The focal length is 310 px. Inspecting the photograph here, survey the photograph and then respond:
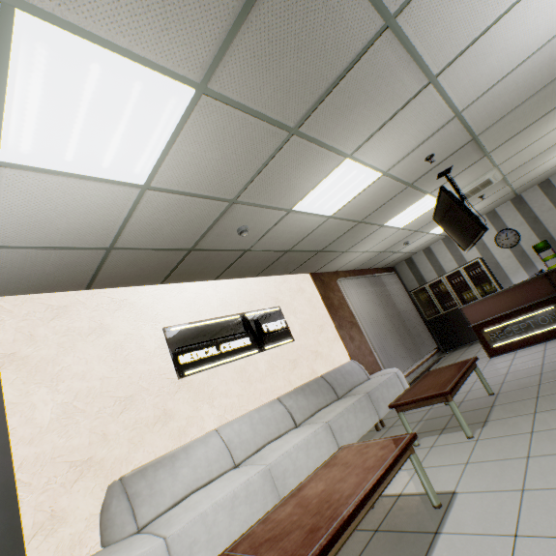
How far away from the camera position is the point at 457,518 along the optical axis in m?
2.26

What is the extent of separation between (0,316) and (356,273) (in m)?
8.01

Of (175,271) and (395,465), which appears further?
(175,271)

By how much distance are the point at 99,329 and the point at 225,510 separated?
8.12 ft

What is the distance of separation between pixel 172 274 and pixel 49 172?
94.1 inches

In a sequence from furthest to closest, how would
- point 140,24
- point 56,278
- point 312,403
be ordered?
point 312,403
point 56,278
point 140,24

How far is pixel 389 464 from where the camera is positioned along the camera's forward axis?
7.33 feet

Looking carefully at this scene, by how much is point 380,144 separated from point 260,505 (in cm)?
409

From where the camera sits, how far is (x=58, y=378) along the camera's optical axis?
3.23 m

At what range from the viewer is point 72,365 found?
3.37m

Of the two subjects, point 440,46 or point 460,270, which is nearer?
point 440,46

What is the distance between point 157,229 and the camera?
3304mm

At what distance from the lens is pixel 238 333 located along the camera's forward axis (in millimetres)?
4996

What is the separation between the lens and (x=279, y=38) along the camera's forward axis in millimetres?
1995

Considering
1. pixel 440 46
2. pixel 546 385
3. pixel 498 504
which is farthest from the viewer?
pixel 546 385

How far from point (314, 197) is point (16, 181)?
3.09 m

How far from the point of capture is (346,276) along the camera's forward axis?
8.72 meters

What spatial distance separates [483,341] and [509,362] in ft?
3.11

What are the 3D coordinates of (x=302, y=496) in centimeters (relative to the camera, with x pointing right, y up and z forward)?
(18, -164, 231)

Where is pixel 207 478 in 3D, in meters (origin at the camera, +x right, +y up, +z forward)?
(-0.81, -2.27, 3.45)

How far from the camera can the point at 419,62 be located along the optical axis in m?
2.73

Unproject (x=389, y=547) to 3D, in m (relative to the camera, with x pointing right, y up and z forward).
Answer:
(0.80, -1.95, 2.25)
